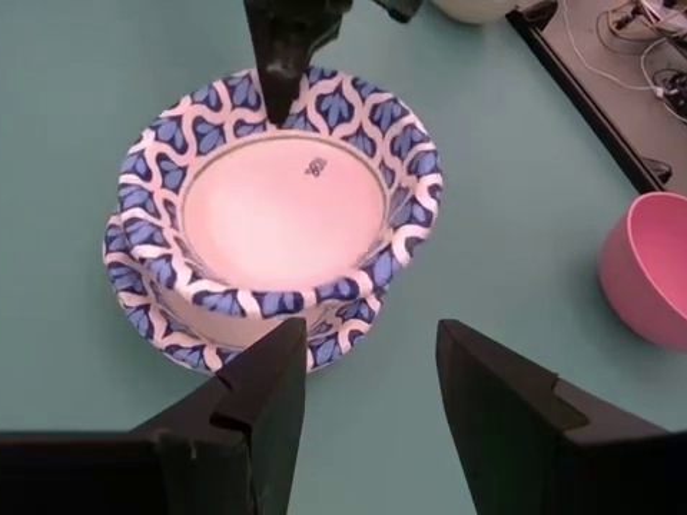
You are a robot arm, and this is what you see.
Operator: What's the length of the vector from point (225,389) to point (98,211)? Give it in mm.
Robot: Around 315 mm.
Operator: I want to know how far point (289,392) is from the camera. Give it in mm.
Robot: Around 83 mm.
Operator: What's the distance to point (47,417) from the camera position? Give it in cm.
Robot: Around 25.5 cm.
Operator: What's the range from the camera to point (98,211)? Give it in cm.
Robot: Around 33.5 cm.
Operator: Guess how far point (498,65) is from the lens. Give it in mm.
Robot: Around 607 mm.
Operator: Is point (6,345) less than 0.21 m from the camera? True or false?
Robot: False.
